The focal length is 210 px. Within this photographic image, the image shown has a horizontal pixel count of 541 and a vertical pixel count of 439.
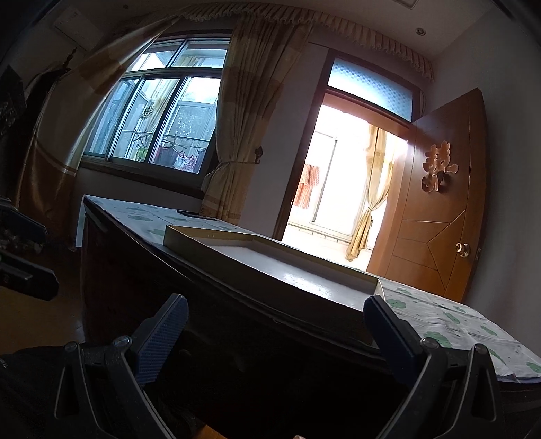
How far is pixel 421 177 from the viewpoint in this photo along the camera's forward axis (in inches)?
43.38

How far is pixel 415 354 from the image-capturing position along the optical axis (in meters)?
0.05

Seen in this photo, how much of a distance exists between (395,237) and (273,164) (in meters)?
0.93

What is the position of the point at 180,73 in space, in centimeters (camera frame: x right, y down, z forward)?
(-74.4, -122.9, 135.6)

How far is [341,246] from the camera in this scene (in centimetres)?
203.9

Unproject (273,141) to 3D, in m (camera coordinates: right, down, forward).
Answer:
(0.017, -0.480, 1.252)

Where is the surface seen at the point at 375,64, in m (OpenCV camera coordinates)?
(0.842, -1.301, 1.250)

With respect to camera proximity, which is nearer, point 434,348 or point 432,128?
point 434,348

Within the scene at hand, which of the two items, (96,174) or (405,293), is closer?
(405,293)

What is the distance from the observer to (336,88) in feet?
4.16

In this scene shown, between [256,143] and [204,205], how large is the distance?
469 millimetres

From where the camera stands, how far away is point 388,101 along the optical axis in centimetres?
127.8

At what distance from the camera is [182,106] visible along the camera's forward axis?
1.38 meters

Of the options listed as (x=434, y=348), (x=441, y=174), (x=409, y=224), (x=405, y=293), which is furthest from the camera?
(x=409, y=224)

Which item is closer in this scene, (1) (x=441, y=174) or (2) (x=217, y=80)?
(1) (x=441, y=174)

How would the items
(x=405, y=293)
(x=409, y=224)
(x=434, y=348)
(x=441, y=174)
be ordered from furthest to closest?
(x=409, y=224) > (x=441, y=174) > (x=405, y=293) > (x=434, y=348)

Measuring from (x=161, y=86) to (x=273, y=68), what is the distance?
38.51 inches

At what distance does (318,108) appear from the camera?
125.0cm

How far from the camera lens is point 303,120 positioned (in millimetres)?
1252

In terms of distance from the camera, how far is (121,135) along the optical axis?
1397mm

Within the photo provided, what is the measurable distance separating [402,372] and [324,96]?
1.54 metres

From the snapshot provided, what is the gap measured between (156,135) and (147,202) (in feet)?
1.89

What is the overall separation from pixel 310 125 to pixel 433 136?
83.6 cm
